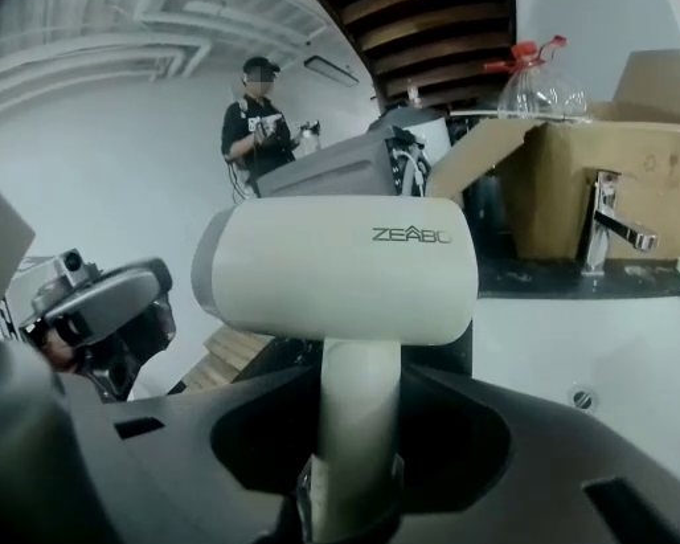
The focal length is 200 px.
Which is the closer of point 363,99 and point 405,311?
point 405,311

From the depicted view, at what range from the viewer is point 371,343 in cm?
8.3

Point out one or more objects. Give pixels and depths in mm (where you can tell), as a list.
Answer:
- cardboard box [638, 180]
- clear bottle [536, 82]
- basin [623, 354]
- white hair dryer [332, 265]: 75 mm

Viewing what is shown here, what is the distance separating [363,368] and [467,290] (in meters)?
0.05

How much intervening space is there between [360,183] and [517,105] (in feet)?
1.43

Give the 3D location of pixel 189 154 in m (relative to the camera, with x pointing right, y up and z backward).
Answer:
(-1.409, 1.060, -1.470)

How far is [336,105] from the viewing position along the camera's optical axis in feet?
9.76

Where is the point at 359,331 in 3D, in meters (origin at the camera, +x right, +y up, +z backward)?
(0.008, -0.025, -0.082)

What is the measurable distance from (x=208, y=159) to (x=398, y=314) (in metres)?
2.30

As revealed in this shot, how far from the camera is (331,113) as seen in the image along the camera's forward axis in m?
2.91

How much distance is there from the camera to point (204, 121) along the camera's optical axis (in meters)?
1.50

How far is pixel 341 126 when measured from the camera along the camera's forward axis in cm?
315.6

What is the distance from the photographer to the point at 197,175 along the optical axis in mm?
1574

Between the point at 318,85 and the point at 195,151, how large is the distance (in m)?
2.45

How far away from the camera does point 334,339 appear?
0.09 metres

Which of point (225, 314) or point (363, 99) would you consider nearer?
point (225, 314)

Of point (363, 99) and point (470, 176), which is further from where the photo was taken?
point (363, 99)

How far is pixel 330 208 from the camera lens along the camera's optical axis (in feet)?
0.28
